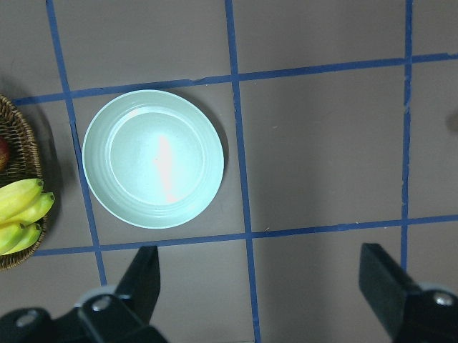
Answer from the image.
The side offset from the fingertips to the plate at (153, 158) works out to 13.7 cm to the left.
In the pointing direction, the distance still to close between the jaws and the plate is 32.7 cm.
